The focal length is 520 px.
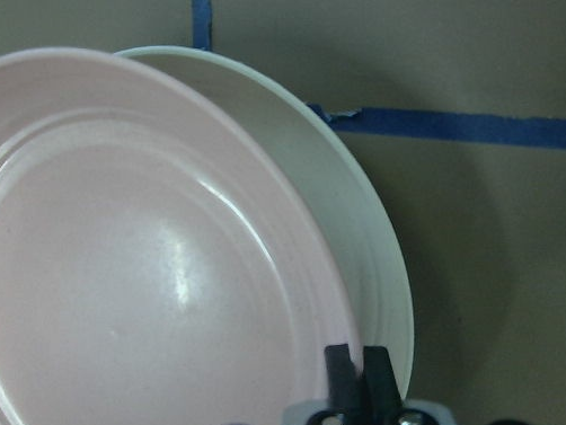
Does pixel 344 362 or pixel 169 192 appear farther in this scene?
pixel 169 192

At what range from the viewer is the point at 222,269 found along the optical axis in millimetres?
180

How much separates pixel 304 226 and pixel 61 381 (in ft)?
0.42

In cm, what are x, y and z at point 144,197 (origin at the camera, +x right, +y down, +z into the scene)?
(-4.8, -0.5, 18.6)

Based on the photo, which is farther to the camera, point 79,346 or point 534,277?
point 79,346

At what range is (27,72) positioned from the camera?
6.72 inches

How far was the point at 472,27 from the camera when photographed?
0.558ft

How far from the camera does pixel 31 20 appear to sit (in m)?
0.27

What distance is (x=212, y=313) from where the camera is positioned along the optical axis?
184 millimetres

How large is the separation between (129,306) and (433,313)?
0.12 m

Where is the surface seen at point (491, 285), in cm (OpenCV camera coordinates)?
(7.6, 2.7, 18.8)

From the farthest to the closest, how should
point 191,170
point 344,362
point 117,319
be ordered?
1. point 117,319
2. point 191,170
3. point 344,362

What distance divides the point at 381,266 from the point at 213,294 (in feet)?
0.20

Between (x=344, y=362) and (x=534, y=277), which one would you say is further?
(x=534, y=277)

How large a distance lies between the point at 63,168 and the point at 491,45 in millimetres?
156

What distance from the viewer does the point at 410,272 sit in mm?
201

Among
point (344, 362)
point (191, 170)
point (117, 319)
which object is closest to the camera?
point (344, 362)

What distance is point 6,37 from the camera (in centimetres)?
27.7

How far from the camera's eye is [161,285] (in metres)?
0.19

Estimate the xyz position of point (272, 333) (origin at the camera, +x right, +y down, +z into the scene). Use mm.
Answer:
(-3, 40, 177)

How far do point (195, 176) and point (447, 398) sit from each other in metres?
0.13

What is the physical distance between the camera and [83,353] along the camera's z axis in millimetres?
209

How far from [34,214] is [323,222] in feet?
0.36
